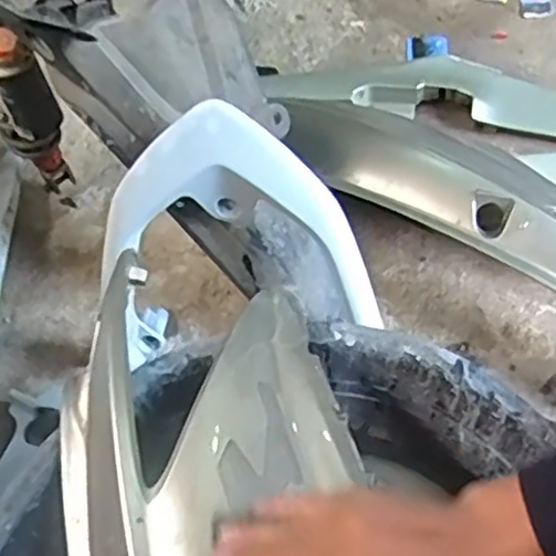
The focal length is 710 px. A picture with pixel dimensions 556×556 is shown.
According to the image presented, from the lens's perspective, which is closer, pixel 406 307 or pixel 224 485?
pixel 224 485

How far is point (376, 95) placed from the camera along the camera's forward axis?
996mm

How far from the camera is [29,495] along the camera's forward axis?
518 millimetres

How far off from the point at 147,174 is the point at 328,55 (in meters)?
0.51

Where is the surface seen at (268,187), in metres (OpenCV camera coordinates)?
(-0.007, -0.079, 0.654)

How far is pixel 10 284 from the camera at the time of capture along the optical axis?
94.1 centimetres

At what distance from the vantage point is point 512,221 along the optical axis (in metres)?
0.73

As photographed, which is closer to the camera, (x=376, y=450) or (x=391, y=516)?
(x=391, y=516)

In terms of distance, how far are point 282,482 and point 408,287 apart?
0.47 metres

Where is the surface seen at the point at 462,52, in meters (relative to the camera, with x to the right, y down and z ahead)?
(0.275, -0.331, 1.072)

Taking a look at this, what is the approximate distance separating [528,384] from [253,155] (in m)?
0.40

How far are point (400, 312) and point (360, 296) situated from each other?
6.32 inches

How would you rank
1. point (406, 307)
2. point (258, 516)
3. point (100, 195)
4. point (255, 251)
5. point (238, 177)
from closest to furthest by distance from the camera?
point (258, 516) → point (238, 177) → point (255, 251) → point (406, 307) → point (100, 195)

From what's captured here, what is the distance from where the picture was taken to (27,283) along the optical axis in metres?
0.94

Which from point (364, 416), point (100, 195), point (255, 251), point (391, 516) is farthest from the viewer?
point (100, 195)

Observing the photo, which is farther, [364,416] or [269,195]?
[269,195]

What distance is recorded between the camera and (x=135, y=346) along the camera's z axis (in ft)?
2.68

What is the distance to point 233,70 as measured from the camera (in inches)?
27.91

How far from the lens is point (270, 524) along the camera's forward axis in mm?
405

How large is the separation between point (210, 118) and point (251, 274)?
0.19 meters

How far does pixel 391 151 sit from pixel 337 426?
402 mm

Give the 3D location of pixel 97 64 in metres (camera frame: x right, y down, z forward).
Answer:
(-0.147, -0.174, 0.645)

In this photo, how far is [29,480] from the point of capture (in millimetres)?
523
